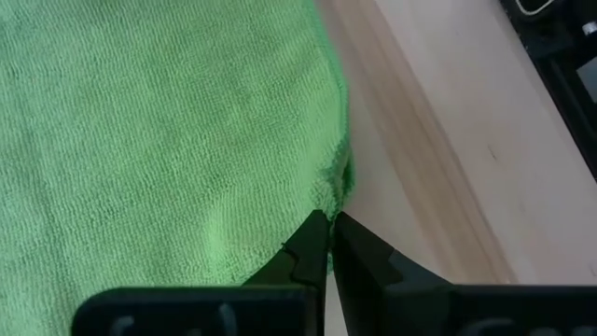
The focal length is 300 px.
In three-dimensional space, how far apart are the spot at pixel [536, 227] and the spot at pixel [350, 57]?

The distance of the spot at pixel [536, 227] from the spot at pixel [350, 57] is about 13.0 cm.

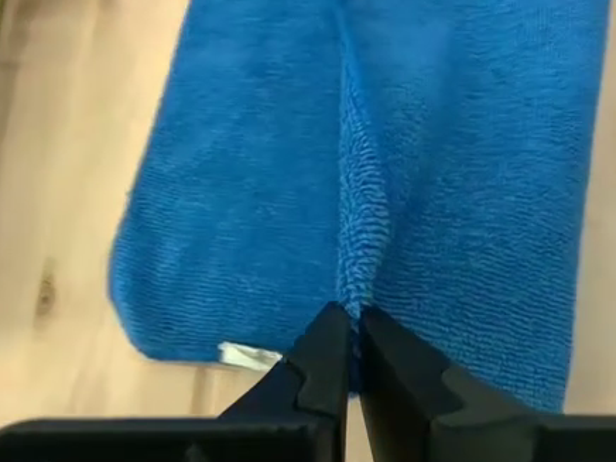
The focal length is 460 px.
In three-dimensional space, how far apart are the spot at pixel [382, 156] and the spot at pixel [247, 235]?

The distance of the spot at pixel [382, 156] from the spot at pixel [247, 235] is about 5.6 cm.

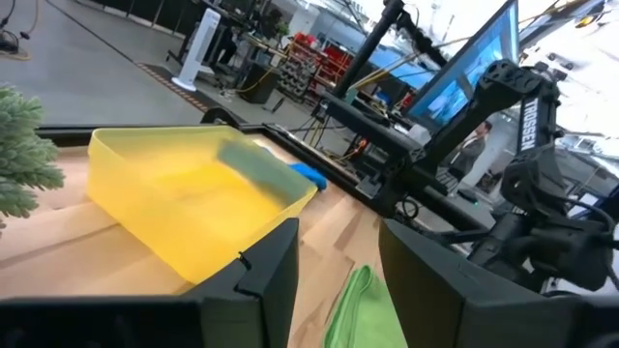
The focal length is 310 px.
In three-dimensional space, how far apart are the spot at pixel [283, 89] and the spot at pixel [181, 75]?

The distance of the spot at pixel [283, 89] from the spot at pixel [181, 75] is about 142.6 cm.

